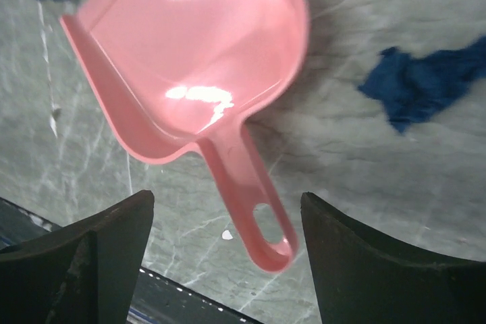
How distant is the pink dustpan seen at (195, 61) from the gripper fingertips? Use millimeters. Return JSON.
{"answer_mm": 88}
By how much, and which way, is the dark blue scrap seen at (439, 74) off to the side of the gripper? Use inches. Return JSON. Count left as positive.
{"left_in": -3.6}
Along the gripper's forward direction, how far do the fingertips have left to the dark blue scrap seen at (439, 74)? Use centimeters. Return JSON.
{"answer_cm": 2.7}
